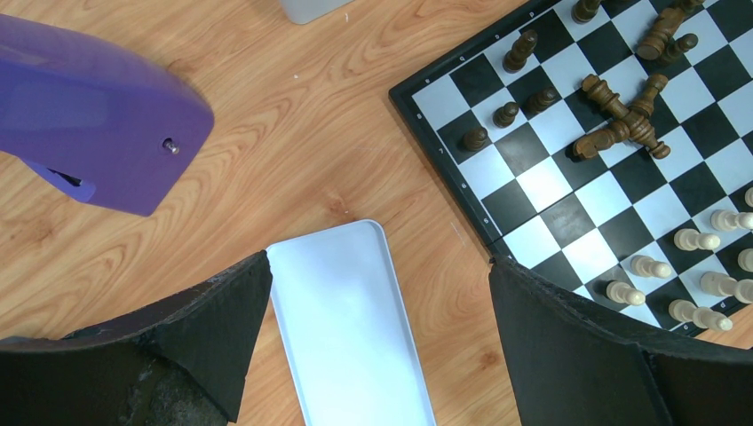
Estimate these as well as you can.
Fingertips to the board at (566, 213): how far?
[a] 0.10 meters
[b] 0.20 meters
-> b
